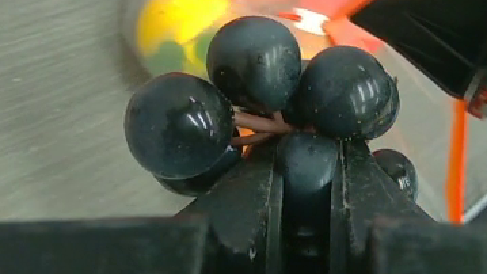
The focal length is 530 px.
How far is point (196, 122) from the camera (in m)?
0.106
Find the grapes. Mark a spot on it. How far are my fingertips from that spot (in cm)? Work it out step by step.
Where the fingertips would meet: at (304, 132), depth ~ 14.9 cm
Grapes: at (285, 94), depth ~ 11.3 cm
Ahead = object depth - fingertip depth = 11.3 - 14.9 = -3.6 cm
Right of the fingertips ~ -0.3 cm
Down from the fingertips ~ -1.2 cm
Straight-line distance = sqrt(ahead**2 + right**2 + down**2) = sqrt((-3.6)**2 + (-0.3)**2 + (-1.2)**2) = 3.8 cm
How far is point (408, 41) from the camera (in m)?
0.283
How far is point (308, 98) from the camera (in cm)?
11.4
